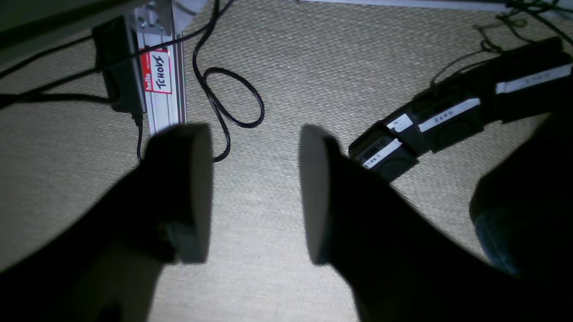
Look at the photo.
- the point at (445, 136) z distance from camera: 25 inches.
- the point at (222, 74) vs the point at (123, 19) farther: The point at (222, 74).
- viewer distance to the point at (139, 91): 23 inches.
- Euclidean distance the point at (139, 91) to the point at (123, 19): 5 inches.
